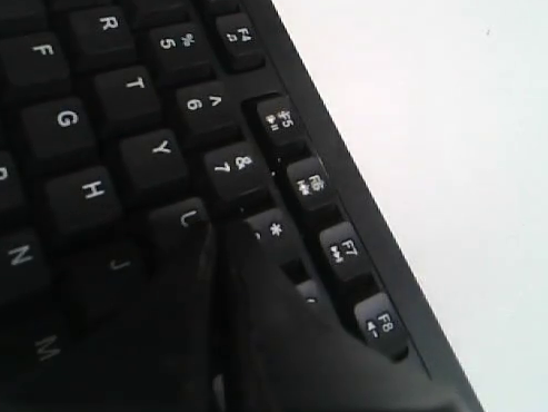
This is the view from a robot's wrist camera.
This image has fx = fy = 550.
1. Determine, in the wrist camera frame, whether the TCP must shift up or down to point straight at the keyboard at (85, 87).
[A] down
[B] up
[B]
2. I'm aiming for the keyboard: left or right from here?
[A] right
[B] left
[B]
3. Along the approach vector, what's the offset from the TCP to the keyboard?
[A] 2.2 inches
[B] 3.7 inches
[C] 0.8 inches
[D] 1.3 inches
[D]
